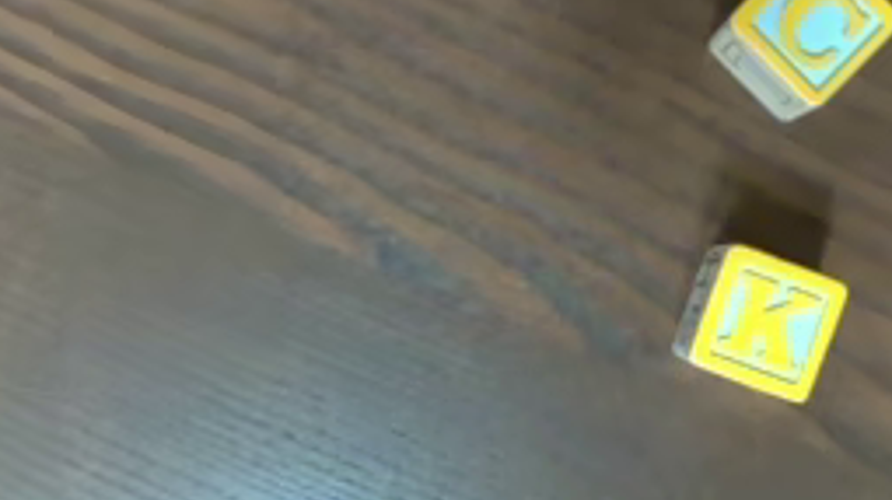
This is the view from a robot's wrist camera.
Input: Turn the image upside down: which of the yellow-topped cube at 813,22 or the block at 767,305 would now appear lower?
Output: The yellow-topped cube
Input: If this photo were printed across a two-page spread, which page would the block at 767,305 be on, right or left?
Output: Right
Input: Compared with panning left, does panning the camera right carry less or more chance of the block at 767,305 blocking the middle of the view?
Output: More
